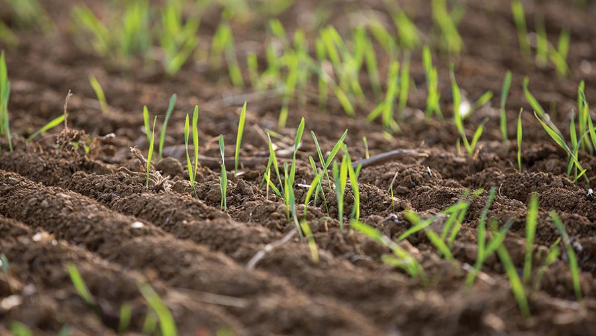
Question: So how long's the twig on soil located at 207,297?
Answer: 61 mm, roughly.

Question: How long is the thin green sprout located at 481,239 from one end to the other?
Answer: It measures roughly 80 mm.

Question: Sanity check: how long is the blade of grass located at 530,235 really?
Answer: around 71 mm

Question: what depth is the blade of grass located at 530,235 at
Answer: Maybe 703 mm.

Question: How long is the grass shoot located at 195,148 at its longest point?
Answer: My estimate is 85 mm.

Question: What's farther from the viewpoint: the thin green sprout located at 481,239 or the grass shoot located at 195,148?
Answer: That would be the grass shoot.

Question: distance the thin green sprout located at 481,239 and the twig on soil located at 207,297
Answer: It comes to 218 mm.

